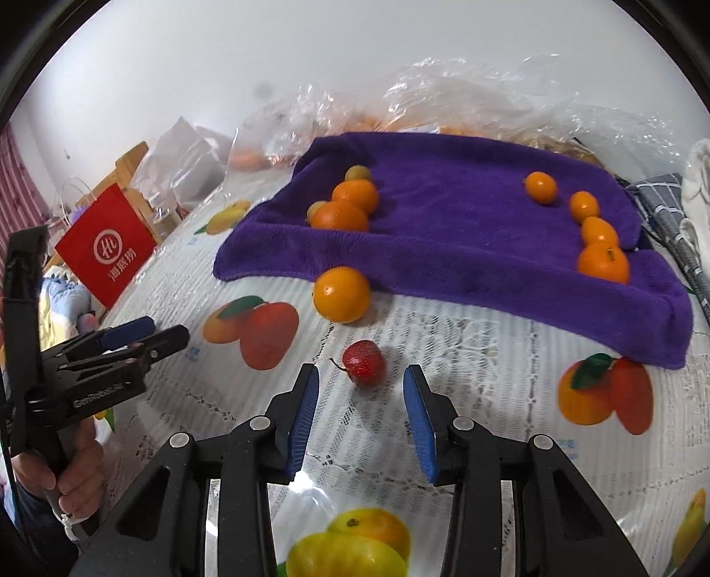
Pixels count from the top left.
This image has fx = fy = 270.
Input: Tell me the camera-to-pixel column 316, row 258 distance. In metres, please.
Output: I'd say 0.180 metres.
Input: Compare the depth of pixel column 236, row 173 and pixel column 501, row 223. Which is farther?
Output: Pixel column 236, row 173 is further away.
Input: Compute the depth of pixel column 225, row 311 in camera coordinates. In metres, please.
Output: About 0.195 metres.
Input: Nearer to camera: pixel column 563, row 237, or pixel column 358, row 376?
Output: Pixel column 358, row 376 is in front.
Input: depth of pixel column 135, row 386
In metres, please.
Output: The camera is 0.107 metres from pixel column 135, row 386.
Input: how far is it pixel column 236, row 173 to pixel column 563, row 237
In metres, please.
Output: Roughly 0.453 metres in a straight line.
